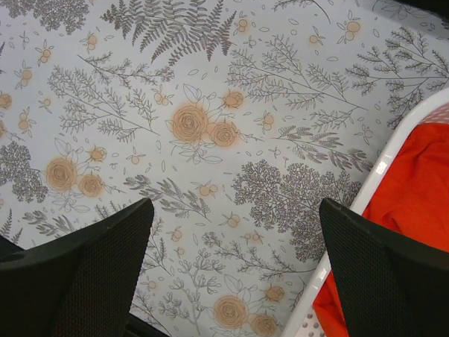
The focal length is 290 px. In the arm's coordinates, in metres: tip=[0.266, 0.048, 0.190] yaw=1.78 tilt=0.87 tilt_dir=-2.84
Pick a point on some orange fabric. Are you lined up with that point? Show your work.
Orange fabric: at (424, 200)
Spot straight below the gripper: (255, 182)
Error right in the image: about 0.160 m
Error up in the image: about -0.013 m
Image right, in the arm's axes = (cos(yaw), sin(yaw)) = (cos(1.78), sin(1.78)) = (-0.208, 0.978)
Image up, in the arm's axes = (-sin(yaw), cos(yaw)) = (-0.978, -0.208)
Move = error right * image right + error up * image up = 0.160 * (-0.208, 0.978) + (-0.013) * (-0.978, -0.208) = (-0.021, 0.159) m
New position = tip + move = (0.266, 0.048) + (-0.021, 0.159) = (0.245, 0.207) m
Length of the move = sqrt((-0.021)^2 + 0.159^2) = 0.160 m
Lined up (within 0.02 m)? 0.160 >= 0.02, so no
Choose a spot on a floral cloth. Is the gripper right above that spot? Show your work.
Floral cloth: at (232, 104)
Spot straight below the gripper: (255, 182)
Error right in the image: about -0.025 m
Error up in the image: about 0.087 m
Image right, in the arm's axes = (cos(yaw), sin(yaw)) = (cos(1.78), sin(1.78)) = (-0.208, 0.978)
Image up, in the arm's axes = (-sin(yaw), cos(yaw)) = (-0.978, -0.208)
Move = error right * image right + error up * image up = -0.025 * (-0.208, 0.978) + 0.087 * (-0.978, -0.208) = (-0.080, -0.043) m
New position = tip + move = (0.266, 0.048) + (-0.080, -0.043) = (0.186, 0.005) m
Length of the move = sqrt((-0.080)^2 + (-0.043)^2) = 0.091 m
Lined up (within 0.02 m)? 0.091 >= 0.02, so no
